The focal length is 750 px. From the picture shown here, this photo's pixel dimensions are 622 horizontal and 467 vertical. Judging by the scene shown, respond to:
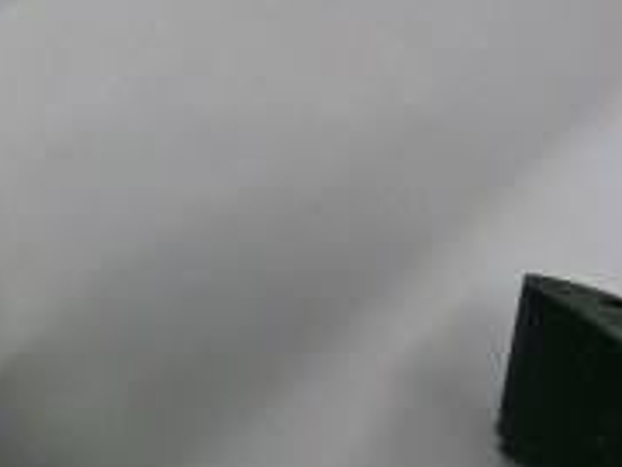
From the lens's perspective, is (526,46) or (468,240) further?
(526,46)

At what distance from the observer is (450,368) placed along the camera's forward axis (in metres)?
0.119

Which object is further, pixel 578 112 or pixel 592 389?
pixel 578 112

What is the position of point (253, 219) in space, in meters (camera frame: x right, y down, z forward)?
(-0.010, -0.002, 0.126)

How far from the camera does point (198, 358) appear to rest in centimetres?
11.2

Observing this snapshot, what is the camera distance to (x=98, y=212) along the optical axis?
12.2 centimetres

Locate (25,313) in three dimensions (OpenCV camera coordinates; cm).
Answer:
(-4.4, 1.2, 11.0)

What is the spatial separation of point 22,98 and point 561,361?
0.321ft

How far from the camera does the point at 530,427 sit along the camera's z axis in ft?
0.305

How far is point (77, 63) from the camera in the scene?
13.7 cm

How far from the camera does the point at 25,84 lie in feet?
0.434

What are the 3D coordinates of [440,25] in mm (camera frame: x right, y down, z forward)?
(24, -40, 155)

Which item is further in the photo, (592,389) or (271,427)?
(271,427)

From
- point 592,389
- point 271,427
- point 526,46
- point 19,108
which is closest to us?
point 592,389

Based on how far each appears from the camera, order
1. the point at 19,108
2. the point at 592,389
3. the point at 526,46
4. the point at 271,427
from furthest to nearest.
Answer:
1. the point at 526,46
2. the point at 19,108
3. the point at 271,427
4. the point at 592,389

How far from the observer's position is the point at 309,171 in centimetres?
13.3

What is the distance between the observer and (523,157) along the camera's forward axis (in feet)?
0.464

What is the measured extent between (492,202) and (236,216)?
44 mm

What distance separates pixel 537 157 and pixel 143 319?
0.247ft

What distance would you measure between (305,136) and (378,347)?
0.133ft

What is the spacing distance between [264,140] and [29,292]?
4.9 centimetres

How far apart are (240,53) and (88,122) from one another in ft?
0.106

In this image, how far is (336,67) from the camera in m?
0.146
